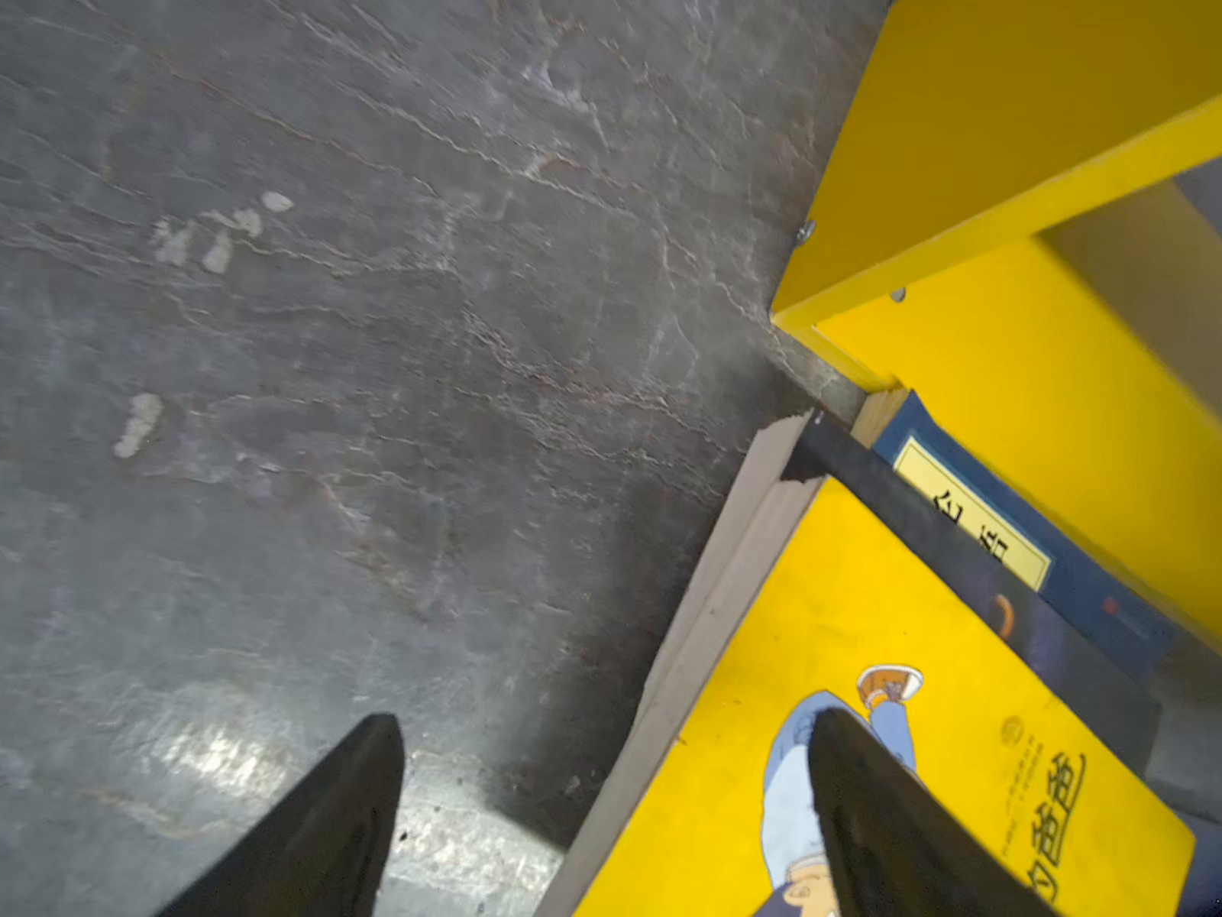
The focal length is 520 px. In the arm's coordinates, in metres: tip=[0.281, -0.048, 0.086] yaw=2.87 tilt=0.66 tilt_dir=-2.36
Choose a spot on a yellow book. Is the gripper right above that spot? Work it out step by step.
Yellow book: pixel (858, 635)
Going straight down, the gripper lands at: (509, 641)
Error right in the image ≈ 0.090 m
Error up in the image ≈ 0.005 m
Image right, in the arm's axes = (cos(yaw), sin(yaw)) = (cos(2.87), sin(2.87)) = (-0.963, 0.268)
Image up, in the arm's axes = (-sin(yaw), cos(yaw)) = (-0.268, -0.963)
Move = error right × image right + error up × image up = 0.090 × (-0.963, 0.268) + 0.005 × (-0.268, -0.963) = (-0.088, 0.019) m
Target = tip + move = (0.281, -0.048) + (-0.088, 0.019) = (0.193, -0.029) m
Distance to move = √((-0.088)² + 0.019²) = 0.090 m
Lined up (within 0.02 m)? 0.090 ≥ 0.02, so no
